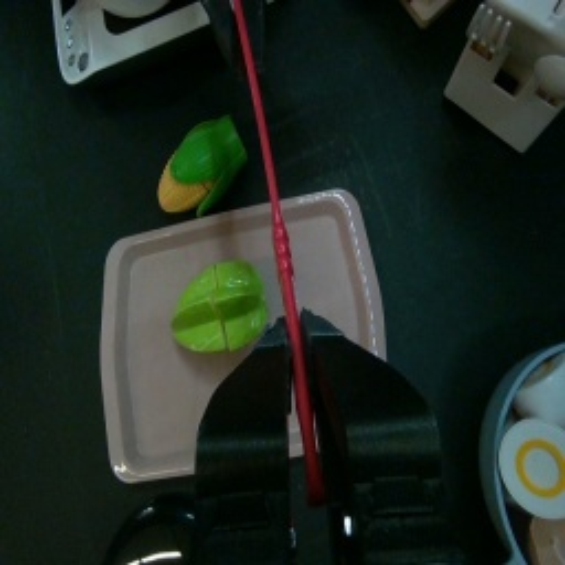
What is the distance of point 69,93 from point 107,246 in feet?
0.390

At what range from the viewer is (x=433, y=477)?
0.071m

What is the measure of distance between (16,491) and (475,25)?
36.8 cm

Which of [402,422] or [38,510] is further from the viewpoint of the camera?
[38,510]

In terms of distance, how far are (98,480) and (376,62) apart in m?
0.314

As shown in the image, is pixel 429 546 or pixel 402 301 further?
pixel 402 301

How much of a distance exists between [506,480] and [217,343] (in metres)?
0.173

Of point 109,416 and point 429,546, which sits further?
point 109,416

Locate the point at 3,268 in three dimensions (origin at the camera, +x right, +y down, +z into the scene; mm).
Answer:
(-224, -8, 274)

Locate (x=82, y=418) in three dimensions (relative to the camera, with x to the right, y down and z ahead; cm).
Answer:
(-14.4, 7.4, 24.6)

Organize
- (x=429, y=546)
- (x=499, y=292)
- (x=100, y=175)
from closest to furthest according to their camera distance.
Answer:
1. (x=429, y=546)
2. (x=499, y=292)
3. (x=100, y=175)

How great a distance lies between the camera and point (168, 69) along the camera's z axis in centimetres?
29.7

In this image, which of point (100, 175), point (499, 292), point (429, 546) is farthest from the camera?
point (100, 175)

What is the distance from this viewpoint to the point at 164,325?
0.835 feet

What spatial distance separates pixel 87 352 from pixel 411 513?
254mm

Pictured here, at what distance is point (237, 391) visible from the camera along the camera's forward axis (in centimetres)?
8.6

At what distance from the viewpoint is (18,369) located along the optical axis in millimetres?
257

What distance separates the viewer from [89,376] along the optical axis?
25.2 cm

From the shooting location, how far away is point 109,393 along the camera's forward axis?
0.247m

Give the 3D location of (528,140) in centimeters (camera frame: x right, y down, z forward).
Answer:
(17.0, -7.3, 23.8)

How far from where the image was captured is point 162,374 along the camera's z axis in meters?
0.248

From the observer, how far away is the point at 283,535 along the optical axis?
0.066 metres
